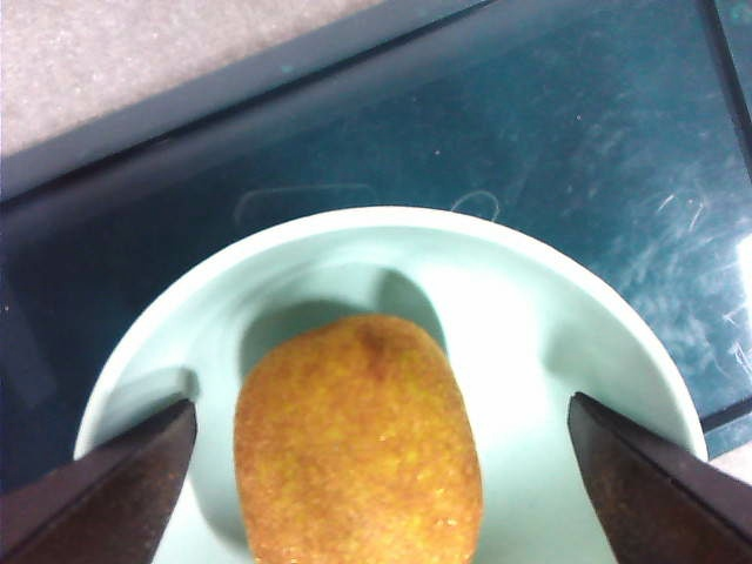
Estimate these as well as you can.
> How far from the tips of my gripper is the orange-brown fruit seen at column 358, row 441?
Approx. 1.6 centimeters
